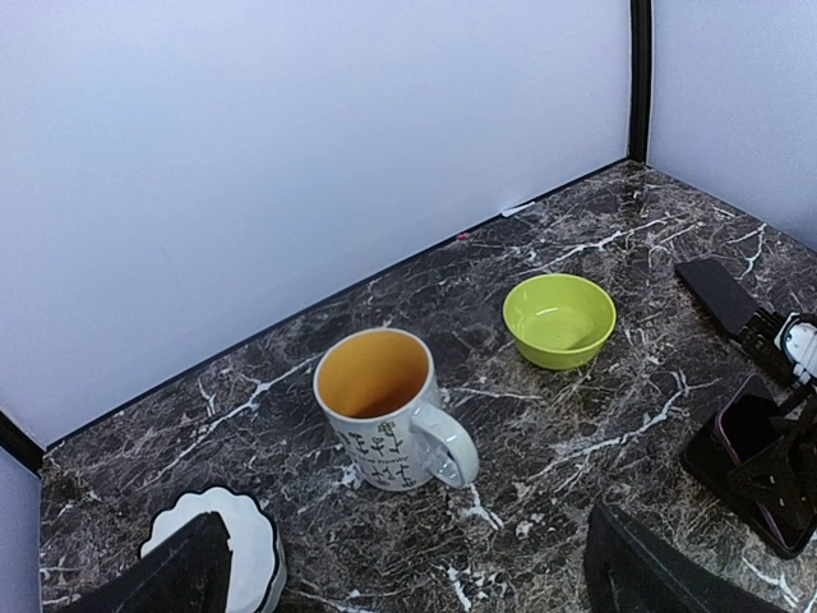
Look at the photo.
**Would a small move of the gripper to the camera's left take it farther from the phone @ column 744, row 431?
A. yes B. no**
A

**Within the frame, could more equal-width items be lined up side by side to the left of the phone than to its right?
A. no B. yes**
B

